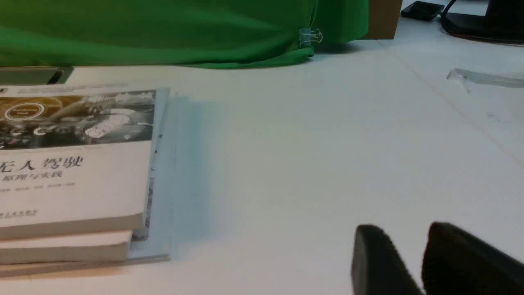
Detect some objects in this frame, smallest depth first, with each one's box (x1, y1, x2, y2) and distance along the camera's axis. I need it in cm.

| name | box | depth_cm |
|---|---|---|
| book | [0, 93, 167, 264] | 26.8 |
| book | [0, 99, 180, 277] | 29.1 |
| book | [0, 83, 169, 240] | 33.1 |
| green cloth | [0, 0, 368, 68] | 58.2 |
| metal binder clip | [299, 28, 323, 48] | 60.3 |
| black monitor stand | [441, 0, 524, 44] | 70.3 |

